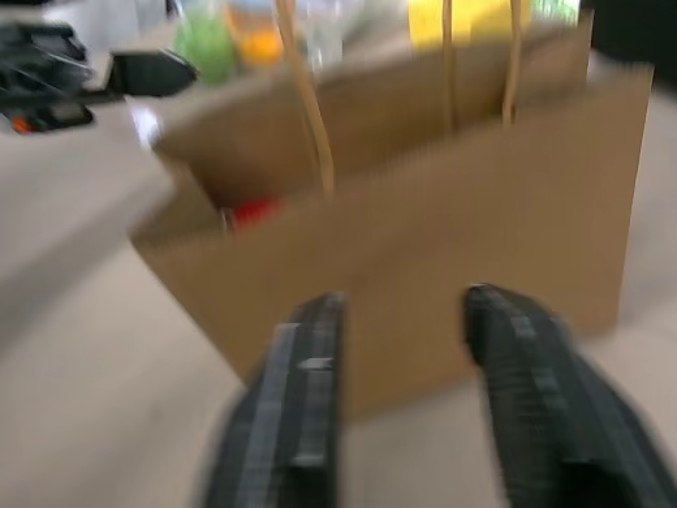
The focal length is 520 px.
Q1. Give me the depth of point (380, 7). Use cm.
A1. It's 55 cm away.

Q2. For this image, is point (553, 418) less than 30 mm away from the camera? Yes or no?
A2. No

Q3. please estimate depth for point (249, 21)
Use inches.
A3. Roughly 21 in.

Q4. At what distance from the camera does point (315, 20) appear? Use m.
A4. 0.52 m from the camera.

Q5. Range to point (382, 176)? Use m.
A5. Close to 0.17 m.

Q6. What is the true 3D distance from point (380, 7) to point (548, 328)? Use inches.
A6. I'd say 22 in.

